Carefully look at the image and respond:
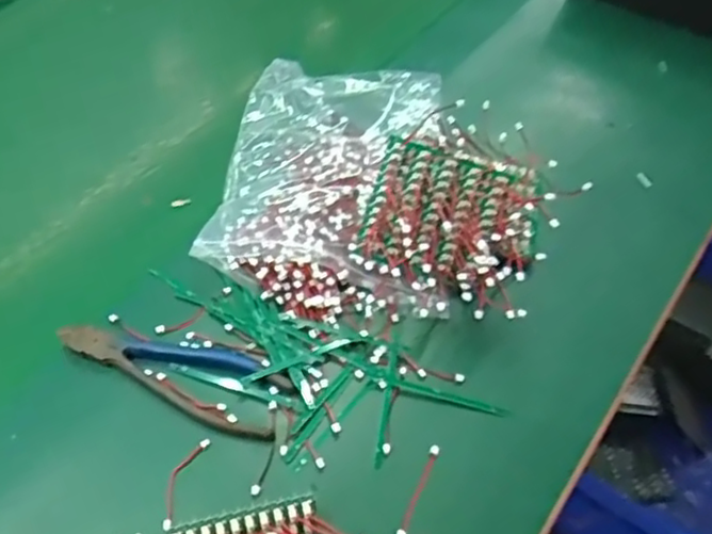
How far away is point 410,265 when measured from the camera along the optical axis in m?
0.47

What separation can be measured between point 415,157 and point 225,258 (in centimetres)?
14.4

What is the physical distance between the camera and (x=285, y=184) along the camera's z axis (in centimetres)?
52.5

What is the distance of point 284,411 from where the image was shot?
1.385 feet

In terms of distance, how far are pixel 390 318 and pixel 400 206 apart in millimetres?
75

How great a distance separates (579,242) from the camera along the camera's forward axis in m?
0.53

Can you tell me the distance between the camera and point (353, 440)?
0.41m

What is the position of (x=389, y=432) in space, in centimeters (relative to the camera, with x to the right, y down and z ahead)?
(2.0, 9.7, 41.9)

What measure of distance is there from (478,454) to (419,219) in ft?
0.51

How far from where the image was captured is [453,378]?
1.451 ft

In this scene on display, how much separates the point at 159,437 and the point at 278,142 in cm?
26.0

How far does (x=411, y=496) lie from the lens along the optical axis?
1.303 feet

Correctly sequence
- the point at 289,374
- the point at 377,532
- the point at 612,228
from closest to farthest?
the point at 377,532
the point at 289,374
the point at 612,228

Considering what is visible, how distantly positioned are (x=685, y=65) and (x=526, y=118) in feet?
0.51

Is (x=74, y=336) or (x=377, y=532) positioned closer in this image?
(x=377, y=532)

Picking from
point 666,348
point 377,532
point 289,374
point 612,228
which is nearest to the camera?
point 377,532

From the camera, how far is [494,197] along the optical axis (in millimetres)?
479

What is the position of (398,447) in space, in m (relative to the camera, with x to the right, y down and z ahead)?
(0.024, 0.104, 0.413)

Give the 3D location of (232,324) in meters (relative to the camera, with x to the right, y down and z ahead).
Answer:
(-0.079, 0.037, 0.455)

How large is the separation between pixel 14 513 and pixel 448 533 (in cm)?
23.7

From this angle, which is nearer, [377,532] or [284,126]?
[377,532]

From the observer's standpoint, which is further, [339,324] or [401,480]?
[339,324]

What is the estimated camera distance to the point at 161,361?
43.7 centimetres
